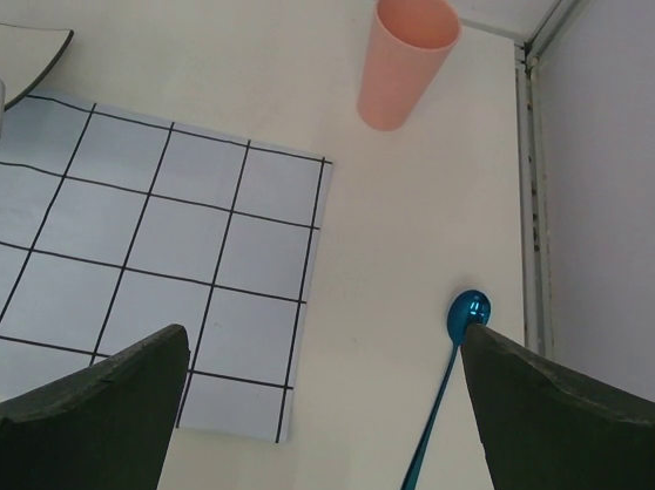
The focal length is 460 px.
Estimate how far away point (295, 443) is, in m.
0.39
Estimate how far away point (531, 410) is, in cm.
10.0
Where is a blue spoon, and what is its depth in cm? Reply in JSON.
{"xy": [471, 307], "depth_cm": 43.7}
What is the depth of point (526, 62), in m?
0.67
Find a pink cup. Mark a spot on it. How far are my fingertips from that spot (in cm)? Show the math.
Where the fingertips would meet: at (324, 333), depth ≈ 14.9 cm
Pink cup: at (413, 32), depth ≈ 47.7 cm
Forward = object depth - fingertip depth = 47.7 - 14.9 = 32.8 cm
Right of the fingertips ≈ 9.0 cm
Down from the fingertips ≈ -27.8 cm
Total distance = sqrt(forward^2 + right^2 + down^2) = sqrt(32.8^2 + 9.0^2 + (-27.8)^2) = 43.9 cm
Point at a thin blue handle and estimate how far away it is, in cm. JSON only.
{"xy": [413, 471], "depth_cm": 39.8}
